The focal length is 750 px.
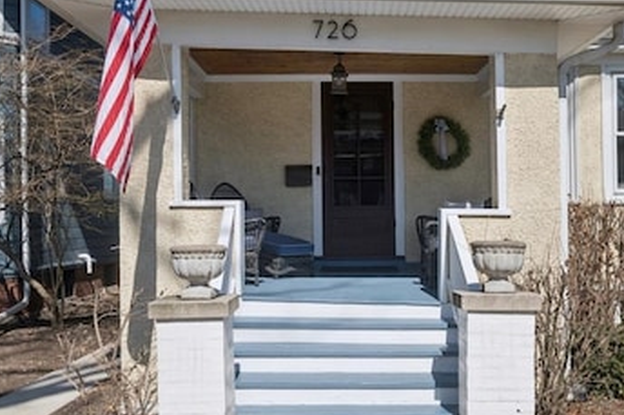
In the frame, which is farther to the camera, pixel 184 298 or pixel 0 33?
pixel 0 33

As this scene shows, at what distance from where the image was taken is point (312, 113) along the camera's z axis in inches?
380

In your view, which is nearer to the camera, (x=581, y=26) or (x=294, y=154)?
(x=581, y=26)

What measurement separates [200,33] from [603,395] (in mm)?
4908

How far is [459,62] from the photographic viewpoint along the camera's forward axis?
849 cm

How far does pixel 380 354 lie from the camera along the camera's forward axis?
623cm

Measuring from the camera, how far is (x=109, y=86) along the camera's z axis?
5572 mm

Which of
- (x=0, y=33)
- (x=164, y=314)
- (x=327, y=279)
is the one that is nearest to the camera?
(x=164, y=314)

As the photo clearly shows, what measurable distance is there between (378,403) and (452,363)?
72 centimetres

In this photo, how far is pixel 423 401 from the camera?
594 centimetres

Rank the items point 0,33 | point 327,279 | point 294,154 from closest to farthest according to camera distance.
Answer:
point 327,279 < point 294,154 < point 0,33

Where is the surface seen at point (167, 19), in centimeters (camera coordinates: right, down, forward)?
(-128, -168, 672)

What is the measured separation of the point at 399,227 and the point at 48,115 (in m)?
5.23

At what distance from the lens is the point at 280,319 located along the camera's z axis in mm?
6666

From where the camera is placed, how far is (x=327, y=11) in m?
6.59

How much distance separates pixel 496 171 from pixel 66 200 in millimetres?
6822

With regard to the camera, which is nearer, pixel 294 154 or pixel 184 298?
pixel 184 298

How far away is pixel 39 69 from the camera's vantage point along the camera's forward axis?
1071 cm

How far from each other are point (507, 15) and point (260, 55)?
9.81ft

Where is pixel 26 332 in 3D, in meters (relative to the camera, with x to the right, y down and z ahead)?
(-4.16, 1.82, 11.31)

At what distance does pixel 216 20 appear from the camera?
22.2 feet

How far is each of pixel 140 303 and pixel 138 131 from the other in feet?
5.24

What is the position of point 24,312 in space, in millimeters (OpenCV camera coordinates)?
(-4525, 1651, 12207)
